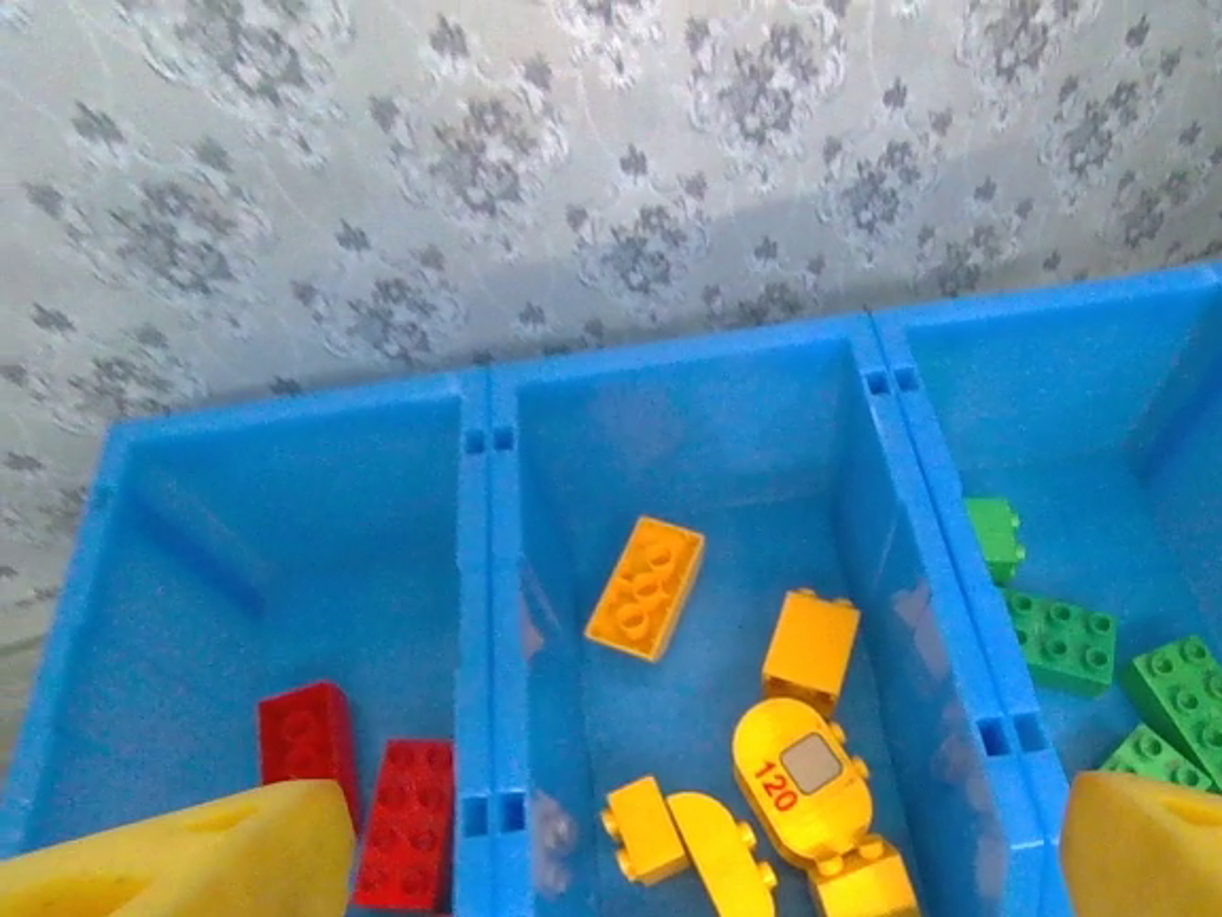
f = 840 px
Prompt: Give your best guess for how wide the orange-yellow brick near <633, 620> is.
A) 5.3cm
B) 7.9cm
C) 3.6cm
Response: C

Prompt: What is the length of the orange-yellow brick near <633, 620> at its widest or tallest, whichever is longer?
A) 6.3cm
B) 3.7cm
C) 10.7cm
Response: A

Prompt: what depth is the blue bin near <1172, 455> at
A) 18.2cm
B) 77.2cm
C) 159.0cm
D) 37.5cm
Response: D

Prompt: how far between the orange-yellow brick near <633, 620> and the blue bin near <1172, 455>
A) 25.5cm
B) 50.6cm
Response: A

